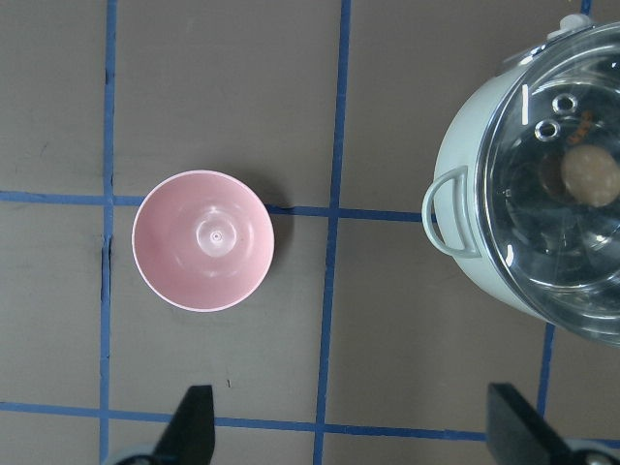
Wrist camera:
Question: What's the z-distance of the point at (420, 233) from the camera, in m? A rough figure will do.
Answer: 0.47

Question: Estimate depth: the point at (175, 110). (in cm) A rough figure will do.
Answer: 46

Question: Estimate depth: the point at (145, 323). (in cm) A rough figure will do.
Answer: 49

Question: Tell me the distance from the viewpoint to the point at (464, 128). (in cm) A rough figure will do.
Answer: 38

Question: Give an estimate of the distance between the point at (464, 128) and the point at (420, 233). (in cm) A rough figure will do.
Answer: 13

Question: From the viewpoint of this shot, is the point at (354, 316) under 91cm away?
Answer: yes

